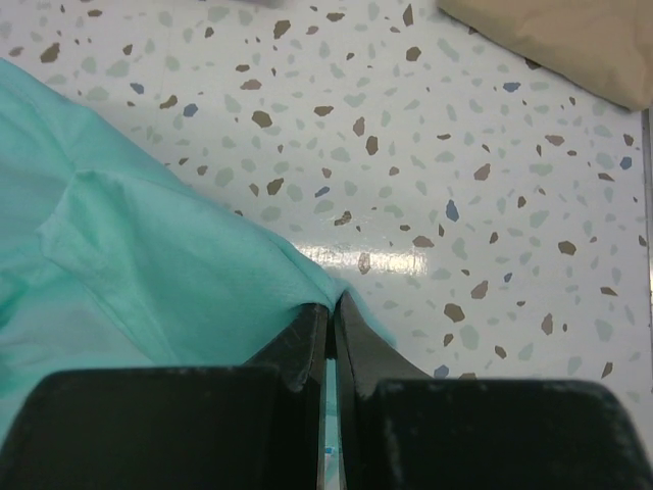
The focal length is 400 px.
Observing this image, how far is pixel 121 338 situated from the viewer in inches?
9.52

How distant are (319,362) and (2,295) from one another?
258 millimetres

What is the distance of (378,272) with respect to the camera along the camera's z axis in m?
0.384

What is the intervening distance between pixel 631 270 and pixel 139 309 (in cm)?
44.9

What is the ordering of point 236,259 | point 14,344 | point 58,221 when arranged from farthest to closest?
point 14,344 → point 58,221 → point 236,259

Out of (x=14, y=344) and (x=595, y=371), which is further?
(x=595, y=371)

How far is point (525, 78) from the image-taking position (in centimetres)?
42.5

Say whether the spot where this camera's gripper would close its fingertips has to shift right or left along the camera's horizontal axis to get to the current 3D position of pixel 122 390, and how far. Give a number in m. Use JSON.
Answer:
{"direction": "left", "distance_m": 0.016}

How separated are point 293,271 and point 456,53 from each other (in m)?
0.376

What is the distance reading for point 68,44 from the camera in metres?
0.394

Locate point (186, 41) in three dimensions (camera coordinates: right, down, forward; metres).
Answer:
(-0.151, -0.213, 0.403)

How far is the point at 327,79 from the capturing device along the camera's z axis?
40.8 cm

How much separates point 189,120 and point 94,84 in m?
0.100

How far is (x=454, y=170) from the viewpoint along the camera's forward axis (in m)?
0.404

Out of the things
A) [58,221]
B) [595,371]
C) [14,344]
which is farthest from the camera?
[595,371]

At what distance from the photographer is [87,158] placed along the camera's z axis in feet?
0.742

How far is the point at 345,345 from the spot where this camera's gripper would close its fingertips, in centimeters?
5.6

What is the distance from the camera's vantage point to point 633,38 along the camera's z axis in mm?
397

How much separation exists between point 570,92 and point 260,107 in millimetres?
330

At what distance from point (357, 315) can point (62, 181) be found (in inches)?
8.46

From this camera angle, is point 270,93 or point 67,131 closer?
point 67,131

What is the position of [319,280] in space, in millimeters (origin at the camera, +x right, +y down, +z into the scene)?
(-5, 11, 148)

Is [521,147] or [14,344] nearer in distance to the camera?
[14,344]

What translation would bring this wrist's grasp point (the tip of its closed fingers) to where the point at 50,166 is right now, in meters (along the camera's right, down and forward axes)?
(-0.168, -0.068, 0.087)

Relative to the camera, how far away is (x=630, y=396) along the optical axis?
1.261ft

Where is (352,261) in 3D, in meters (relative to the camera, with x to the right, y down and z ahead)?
(0.017, 0.010, 0.384)

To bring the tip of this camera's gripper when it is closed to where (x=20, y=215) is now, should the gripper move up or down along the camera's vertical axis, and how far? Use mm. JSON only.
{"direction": "up", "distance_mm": 39}
